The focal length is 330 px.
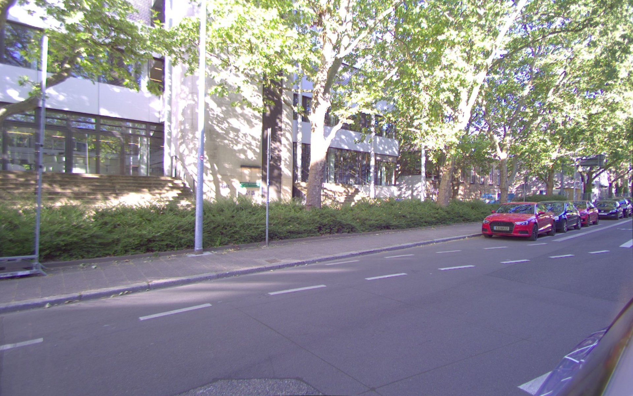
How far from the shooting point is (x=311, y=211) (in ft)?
36.8

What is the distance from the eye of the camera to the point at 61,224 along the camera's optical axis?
6.66 meters

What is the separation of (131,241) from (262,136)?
12.1 m

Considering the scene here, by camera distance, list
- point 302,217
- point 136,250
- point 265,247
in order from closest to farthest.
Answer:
point 136,250 → point 265,247 → point 302,217

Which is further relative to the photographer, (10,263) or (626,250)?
(626,250)

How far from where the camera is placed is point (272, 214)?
10285 millimetres

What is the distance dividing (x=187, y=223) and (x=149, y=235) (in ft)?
3.67

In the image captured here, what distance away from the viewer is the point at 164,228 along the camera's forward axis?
8033 millimetres

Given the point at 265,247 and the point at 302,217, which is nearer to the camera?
the point at 265,247

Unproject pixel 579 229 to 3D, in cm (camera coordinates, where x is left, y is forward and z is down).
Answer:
(-1292, 1580, 163)

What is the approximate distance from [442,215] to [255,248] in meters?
10.6

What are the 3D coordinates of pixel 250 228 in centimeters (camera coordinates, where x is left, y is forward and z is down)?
(175, 931, 94)

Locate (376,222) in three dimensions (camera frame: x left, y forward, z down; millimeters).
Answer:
(-2531, 12798, 1054)

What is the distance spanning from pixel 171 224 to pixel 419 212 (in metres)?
10.9

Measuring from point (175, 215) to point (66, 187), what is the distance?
21.7 feet

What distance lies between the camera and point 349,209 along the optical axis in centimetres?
1407

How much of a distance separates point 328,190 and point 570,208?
1256 centimetres

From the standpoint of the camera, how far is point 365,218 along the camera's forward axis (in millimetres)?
12724

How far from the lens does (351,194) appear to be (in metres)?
22.0

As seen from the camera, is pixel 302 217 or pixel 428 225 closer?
pixel 302 217

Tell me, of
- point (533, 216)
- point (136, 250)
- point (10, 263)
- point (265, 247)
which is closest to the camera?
point (10, 263)

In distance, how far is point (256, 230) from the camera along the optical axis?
9324 millimetres

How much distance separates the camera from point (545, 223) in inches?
504
